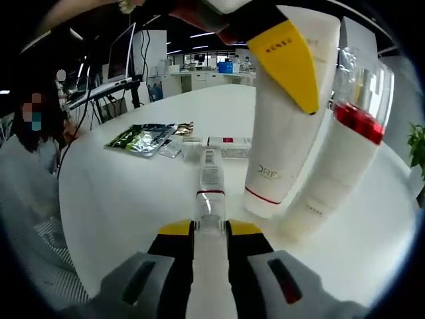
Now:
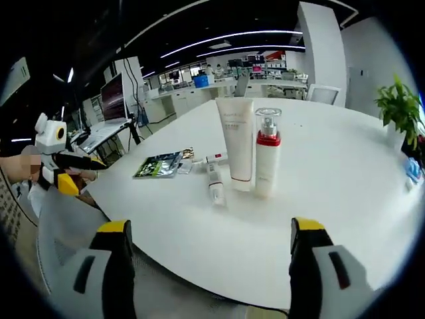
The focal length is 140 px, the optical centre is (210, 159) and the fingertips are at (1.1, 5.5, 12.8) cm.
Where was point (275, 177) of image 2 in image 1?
[335, 212]
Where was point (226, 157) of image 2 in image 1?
[248, 145]
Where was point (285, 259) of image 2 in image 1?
out of view
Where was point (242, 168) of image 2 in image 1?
[276, 176]
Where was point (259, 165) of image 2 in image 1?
[322, 180]
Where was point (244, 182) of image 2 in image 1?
[267, 203]
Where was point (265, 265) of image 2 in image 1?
out of view
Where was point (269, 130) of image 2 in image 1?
[366, 98]
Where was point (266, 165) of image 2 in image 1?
[340, 183]
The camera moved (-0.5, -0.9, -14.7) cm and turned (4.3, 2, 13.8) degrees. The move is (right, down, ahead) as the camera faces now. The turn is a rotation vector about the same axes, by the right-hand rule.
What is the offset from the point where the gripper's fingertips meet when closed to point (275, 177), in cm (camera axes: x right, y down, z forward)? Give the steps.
Same point in image 1: (335, 212)
Lens distortion: too large to triangulate
Depth ≈ 22.5 cm
Right of the camera ≈ 11.3 cm
Down from the camera ≈ 3.3 cm
Offset = (right, down, depth) - fingertips = (11.3, 3.3, 22.5) - (1.1, 5.5, 12.8) = (10.2, -2.2, 9.7) cm
If I closed now, would that point be between the fingertips? no
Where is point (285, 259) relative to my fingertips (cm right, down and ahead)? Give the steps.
Same point in image 1: out of view, so can't triangulate
Depth ≈ 14.6 cm
Right of the camera ≈ 11.1 cm
Down from the camera ≈ 15.0 cm
Offset = (right, down, depth) - fingertips = (11.1, 15.0, 14.6) - (1.1, 5.5, 12.8) = (10.0, 9.5, 1.8) cm
If I closed now, would that point be between the fingertips? no
